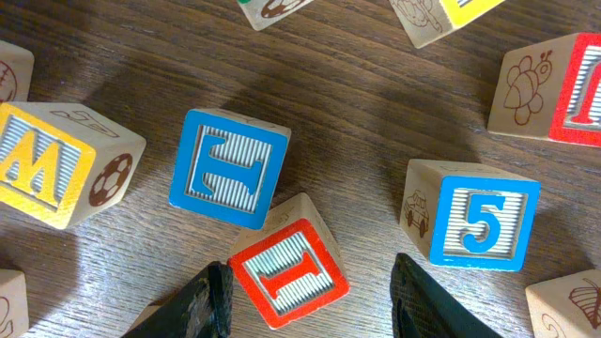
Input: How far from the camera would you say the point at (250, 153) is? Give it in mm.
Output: 90 millimetres
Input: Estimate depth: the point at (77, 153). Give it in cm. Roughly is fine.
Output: 9 centimetres
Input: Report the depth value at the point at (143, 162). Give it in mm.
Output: 122 millimetres
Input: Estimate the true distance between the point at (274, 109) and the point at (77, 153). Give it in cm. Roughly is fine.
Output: 7 centimetres
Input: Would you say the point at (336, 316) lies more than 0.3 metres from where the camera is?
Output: no
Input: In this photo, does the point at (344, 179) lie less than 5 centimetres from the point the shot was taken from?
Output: no
